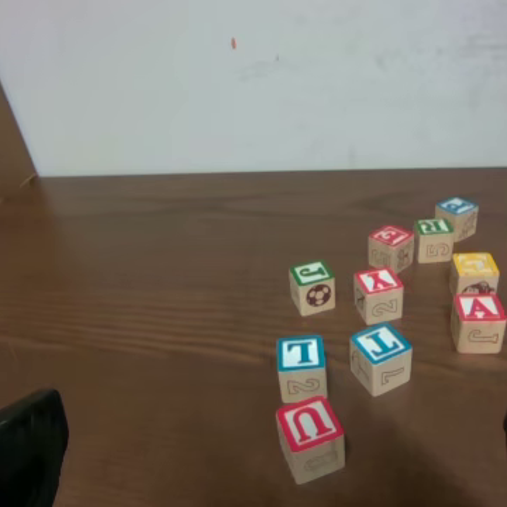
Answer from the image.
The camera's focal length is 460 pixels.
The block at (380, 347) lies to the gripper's right.
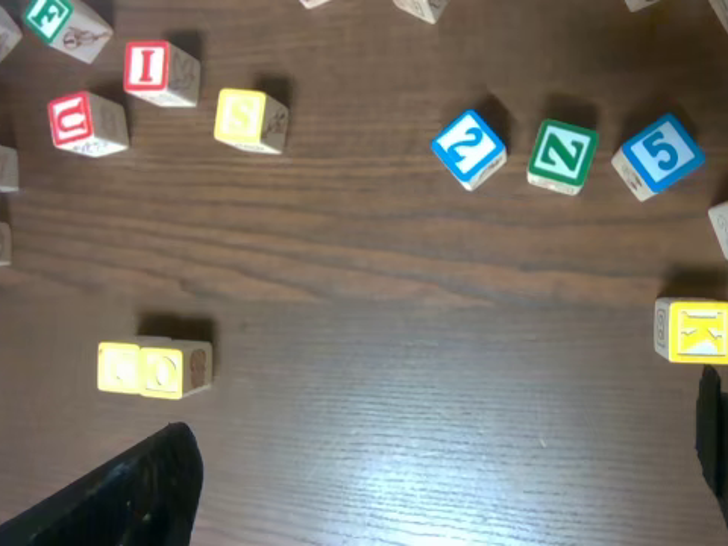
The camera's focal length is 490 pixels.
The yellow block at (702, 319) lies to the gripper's right.
